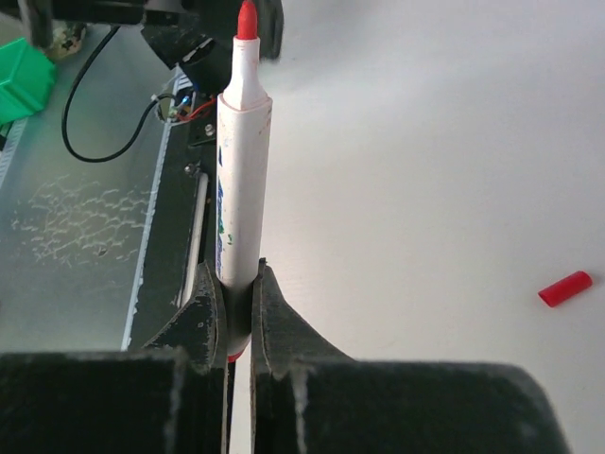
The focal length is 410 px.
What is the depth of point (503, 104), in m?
0.364
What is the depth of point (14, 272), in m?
0.564
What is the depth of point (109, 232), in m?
0.514
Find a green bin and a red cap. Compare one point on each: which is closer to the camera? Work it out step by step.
Green bin: at (15, 68), depth ≈ 69.5 cm
Red cap: at (577, 283), depth ≈ 27.7 cm
Compare the depths: 27.7 < 69.5
Closer to the camera: red cap
